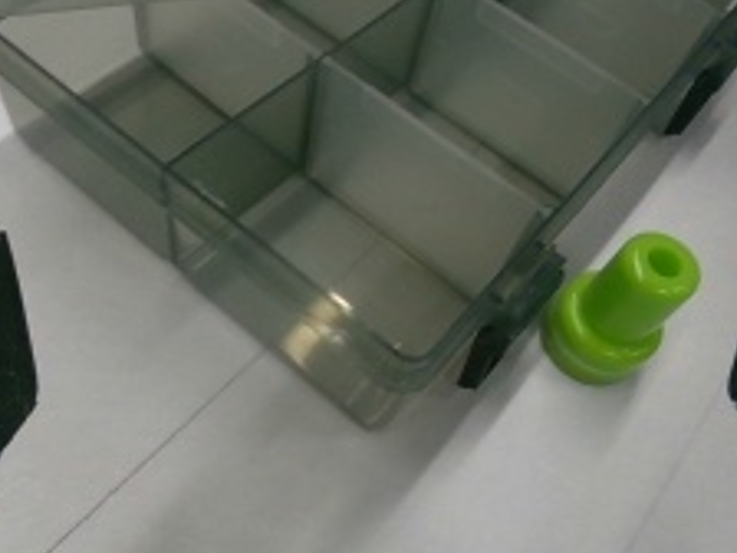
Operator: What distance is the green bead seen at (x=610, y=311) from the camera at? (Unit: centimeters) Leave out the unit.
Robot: 16.2
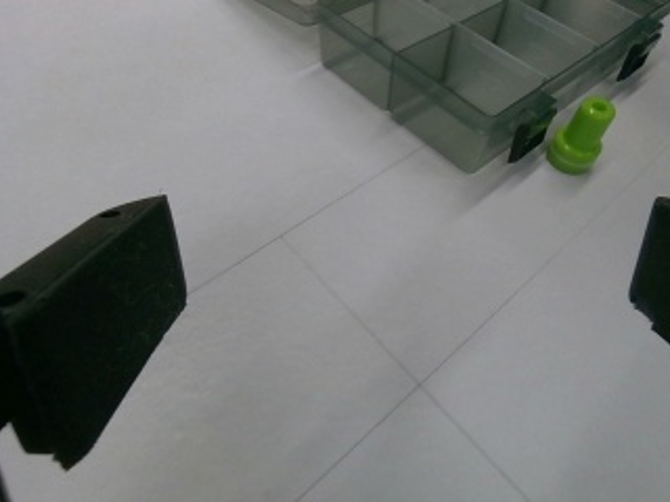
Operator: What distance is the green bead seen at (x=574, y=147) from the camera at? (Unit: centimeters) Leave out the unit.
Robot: 24.2
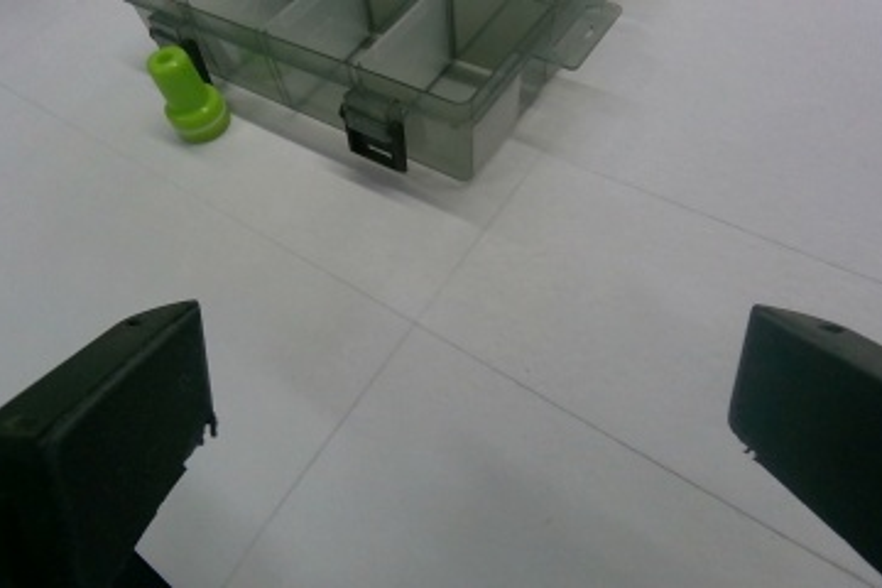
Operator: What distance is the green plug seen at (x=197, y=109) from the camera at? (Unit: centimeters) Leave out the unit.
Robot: 23.6
